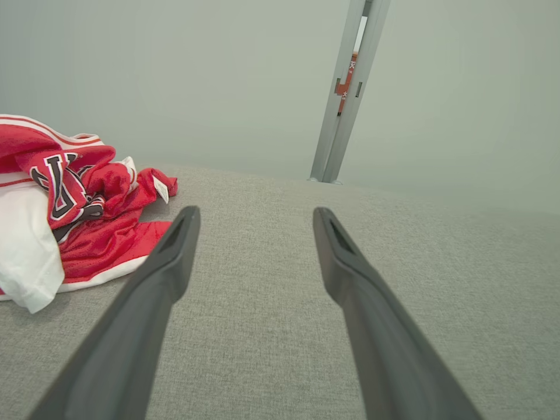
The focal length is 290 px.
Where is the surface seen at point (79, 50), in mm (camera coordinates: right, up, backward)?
(-464, 372, -592)

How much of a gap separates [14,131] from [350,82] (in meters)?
0.660

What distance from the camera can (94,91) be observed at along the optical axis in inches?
25.31

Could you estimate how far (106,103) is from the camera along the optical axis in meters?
0.660

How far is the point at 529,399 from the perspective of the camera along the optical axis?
0.729ft

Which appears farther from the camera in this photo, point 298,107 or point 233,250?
point 298,107

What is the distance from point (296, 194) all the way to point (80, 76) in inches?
24.31

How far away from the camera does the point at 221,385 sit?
7.47 inches

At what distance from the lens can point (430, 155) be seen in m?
0.794

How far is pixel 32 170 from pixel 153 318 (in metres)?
0.232

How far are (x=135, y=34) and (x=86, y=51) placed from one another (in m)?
0.129

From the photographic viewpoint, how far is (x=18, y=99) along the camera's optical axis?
0.633 m

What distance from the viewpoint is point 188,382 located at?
7.34 inches

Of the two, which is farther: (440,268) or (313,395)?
(440,268)

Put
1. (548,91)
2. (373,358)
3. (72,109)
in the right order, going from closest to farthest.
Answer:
(373,358) → (72,109) → (548,91)

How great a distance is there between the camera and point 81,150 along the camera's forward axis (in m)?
0.245

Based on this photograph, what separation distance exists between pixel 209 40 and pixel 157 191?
465mm

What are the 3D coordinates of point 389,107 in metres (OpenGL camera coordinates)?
(0.266, 0.251, -0.722)

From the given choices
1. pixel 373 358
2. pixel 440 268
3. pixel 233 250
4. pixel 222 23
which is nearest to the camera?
pixel 373 358

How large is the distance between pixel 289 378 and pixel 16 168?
0.281 m

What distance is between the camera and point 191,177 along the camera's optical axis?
42.6 centimetres

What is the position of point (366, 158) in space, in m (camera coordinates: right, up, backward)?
(0.228, 0.139, -0.791)

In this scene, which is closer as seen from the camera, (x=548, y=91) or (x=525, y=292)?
(x=525, y=292)
